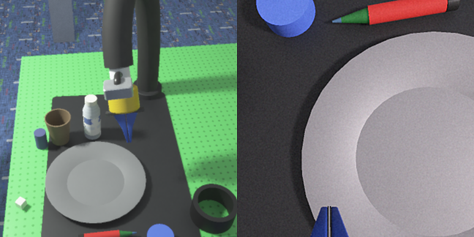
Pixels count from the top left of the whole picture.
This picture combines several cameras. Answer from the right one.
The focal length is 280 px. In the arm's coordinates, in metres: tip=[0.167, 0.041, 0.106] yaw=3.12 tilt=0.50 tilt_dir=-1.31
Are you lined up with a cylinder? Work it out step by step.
Cylinder: pixel (287, 16)
Going straight down, the gripper lands at: (344, 189)
Offset right in the image ≈ -0.054 m
Offset up in the image ≈ 0.168 m
Image right, in the arm's axes = (cos(yaw), sin(yaw)) = (cos(3.12), sin(3.12)) = (-1.000, 0.022)
Image up, in the arm's axes = (-sin(yaw), cos(yaw)) = (-0.022, -1.000)
Move = offset right × image right + offset up × image up = -0.054 × (-1.000, 0.022) + 0.168 × (-0.022, -1.000) = (0.050, -0.169) m
Target = tip + move = (0.167, 0.041) + (0.050, -0.169) = (0.217, -0.128) m
Distance to move = √(0.050² + (-0.169)²) = 0.176 m
Lined up (within 0.02 m)? 0.176 ≥ 0.02, so no
